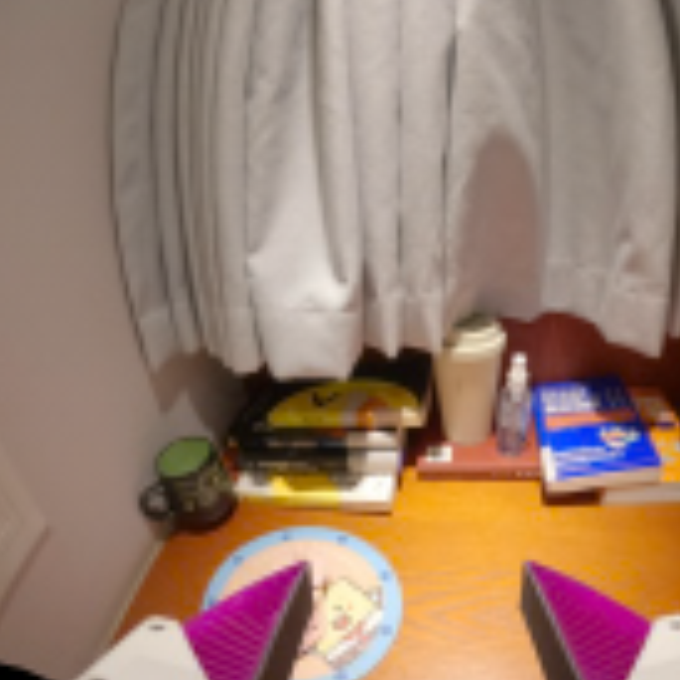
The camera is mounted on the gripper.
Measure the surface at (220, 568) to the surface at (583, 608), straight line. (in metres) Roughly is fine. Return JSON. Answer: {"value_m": 0.45}
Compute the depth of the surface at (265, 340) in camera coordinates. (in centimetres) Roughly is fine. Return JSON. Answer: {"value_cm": 43}
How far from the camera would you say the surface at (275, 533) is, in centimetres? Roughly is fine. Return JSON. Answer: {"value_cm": 48}
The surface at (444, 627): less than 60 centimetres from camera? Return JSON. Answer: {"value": true}
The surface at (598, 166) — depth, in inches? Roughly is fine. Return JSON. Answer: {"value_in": 17}
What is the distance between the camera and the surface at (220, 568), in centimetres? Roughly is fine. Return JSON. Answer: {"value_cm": 44}
